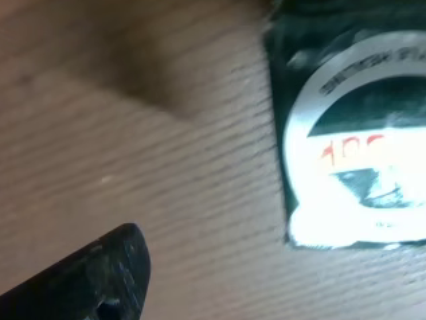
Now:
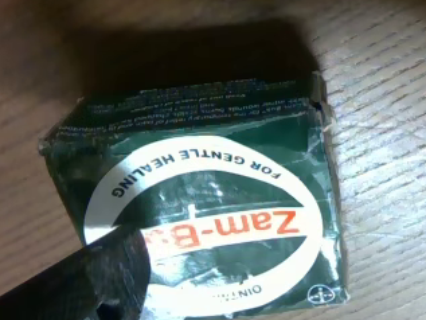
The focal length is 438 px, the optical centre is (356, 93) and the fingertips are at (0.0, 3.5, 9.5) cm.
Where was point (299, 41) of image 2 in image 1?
out of view
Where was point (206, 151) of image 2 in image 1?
out of view
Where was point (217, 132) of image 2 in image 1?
out of view
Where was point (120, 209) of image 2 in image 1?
[324, 108]
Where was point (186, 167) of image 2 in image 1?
[401, 68]
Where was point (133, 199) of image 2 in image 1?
[339, 99]
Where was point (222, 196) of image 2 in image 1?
out of view
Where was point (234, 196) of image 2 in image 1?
out of view
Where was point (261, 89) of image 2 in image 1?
out of view
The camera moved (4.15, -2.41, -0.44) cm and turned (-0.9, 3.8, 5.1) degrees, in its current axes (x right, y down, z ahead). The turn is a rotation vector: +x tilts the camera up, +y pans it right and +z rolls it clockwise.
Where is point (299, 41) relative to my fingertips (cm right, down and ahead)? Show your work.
Same point in image 1: out of view, so can't triangulate
Depth by eye: about 11.5 cm
Right of the camera = (x - centre x) * depth / focal length = (299 - 356) * 11.5 / 438 = -1.5 cm
Down from the camera = (y - centre y) * depth / focal length = (41 - 93) * 11.5 / 438 = -1.4 cm
From the fingertips = (right, down, depth) - fingertips = (-1.5, -1.4, 11.5) - (0.0, 3.5, 9.5) = (-1.5, -4.9, 2.0) cm
Is that point where the fingertips would close? no
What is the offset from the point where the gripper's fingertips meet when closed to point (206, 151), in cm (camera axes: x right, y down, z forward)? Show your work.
Same point in image 1: out of view, so can't triangulate
Depth by eye: about 9.8 cm
Right of the camera = (x - centre x) * depth / focal length = (206 - 356) * 9.8 / 438 = -3.4 cm
Down from the camera = (y - centre y) * depth / focal length = (151 - 93) * 9.8 / 438 = 1.3 cm
From the fingertips = (right, down, depth) - fingertips = (-3.4, 1.3, 9.8) - (0.0, 3.5, 9.5) = (-3.4, -2.2, 0.3) cm
Is that point where the fingertips would close? no
